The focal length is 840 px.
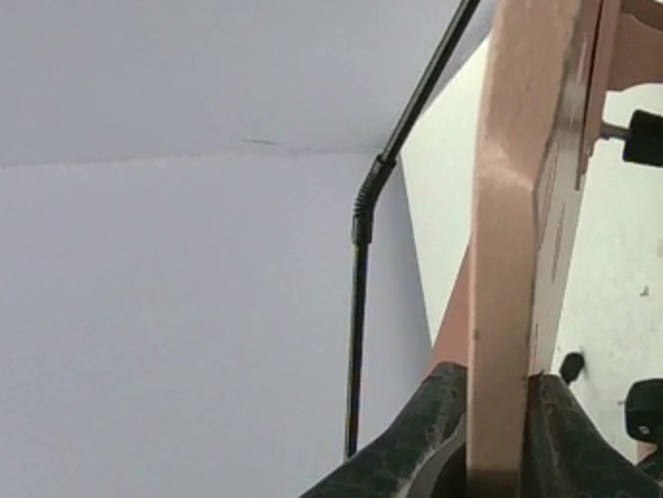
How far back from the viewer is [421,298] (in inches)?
40.75

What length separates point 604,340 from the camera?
24.07 inches

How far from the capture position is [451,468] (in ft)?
0.321

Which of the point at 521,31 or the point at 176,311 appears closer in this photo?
the point at 521,31

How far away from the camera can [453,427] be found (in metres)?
0.108

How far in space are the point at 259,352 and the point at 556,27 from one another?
91.9cm

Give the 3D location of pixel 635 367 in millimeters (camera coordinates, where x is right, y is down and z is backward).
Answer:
(218, 86, -574)

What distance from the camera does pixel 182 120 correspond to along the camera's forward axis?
0.919 m

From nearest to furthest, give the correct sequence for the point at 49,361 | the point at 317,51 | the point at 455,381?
the point at 455,381, the point at 317,51, the point at 49,361

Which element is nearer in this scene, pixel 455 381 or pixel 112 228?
pixel 455 381

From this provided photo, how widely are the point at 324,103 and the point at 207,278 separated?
239mm

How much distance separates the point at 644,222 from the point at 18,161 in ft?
2.224

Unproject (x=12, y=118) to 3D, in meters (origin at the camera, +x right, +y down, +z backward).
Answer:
(-0.292, -0.122, -0.869)

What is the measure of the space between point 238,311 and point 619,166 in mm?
527

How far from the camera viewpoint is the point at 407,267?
104.2 centimetres

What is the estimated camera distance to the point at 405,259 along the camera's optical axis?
1045 millimetres

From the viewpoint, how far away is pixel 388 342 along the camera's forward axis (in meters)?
1.013

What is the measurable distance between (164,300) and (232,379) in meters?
0.113

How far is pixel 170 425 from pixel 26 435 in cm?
13.6

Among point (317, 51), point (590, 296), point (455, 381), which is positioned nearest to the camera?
point (455, 381)

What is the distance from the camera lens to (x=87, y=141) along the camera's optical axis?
0.938 m

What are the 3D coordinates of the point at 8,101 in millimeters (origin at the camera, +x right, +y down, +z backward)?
(-283, -133, -834)

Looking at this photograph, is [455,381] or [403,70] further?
[403,70]
